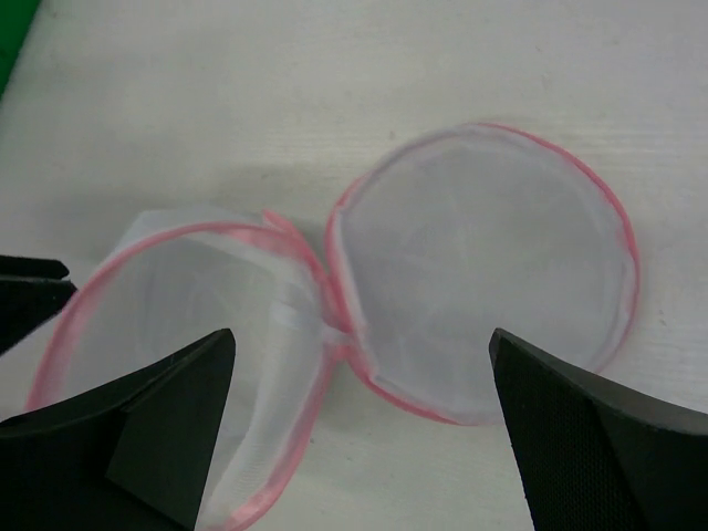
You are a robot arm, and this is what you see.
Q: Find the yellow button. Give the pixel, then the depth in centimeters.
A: I can't see the yellow button here.
Q: Report the depth value at the spot at column 444, row 443. I need it in centimeters.
A: approximately 28 cm
Q: The spot at column 351, row 455 to the bag at column 189, row 321, how far (centimeters)?
A: approximately 17 cm
Q: Range to the spot at column 195, row 353 (centimeters)?
A: approximately 11 cm
